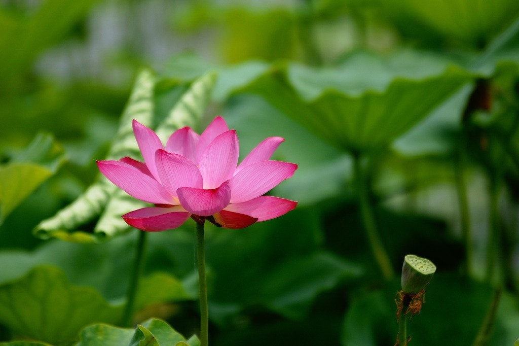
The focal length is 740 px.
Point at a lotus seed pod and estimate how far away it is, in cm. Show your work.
Location: (416, 274)
Edge pixels: (408, 293), (422, 258)
Span in the image = √((422 − 408)² + (293 − 258)²) = 38 px
Actual span ≈ 3.8 cm
Distance = focal length × actual span / span in the image = 740 × 3.8 / 38 = 74.0 cm
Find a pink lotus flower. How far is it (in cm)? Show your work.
Location: (199, 178)
Edge pixels: (102, 172), (292, 175)
Span in the image = √((292 − 102)² + (175 − 172)²) = 190 px
Actual span ≈ 19.5 cm
Distance = focal length × actual span / span in the image = 740 × 19.5 / 190 = 75.9 cm
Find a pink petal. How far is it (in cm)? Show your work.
Location: (134, 182)
Edge pixels: (97, 161), (171, 202)
Span in the image = √((171 − 97)² + (202 − 161)²) = 85 px
Actual span ≈ 8.6 cm
Distance = focal length × actual span / span in the image = 740 × 8.6 / 85 = 74.9 cm
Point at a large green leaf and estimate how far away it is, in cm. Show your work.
Location: (358, 105)
Edge pixels: (238, 91), (470, 79)
Span in the image = √((470 − 238)² + (91 − 79)²) = 232 px
Actual span ≈ 38.9 cm
Distance = focal length × actual span / span in the image = 740 × 38.9 / 232 = 124.1 cm
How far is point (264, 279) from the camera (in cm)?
141.6
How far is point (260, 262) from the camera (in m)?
1.443
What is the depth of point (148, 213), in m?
0.769
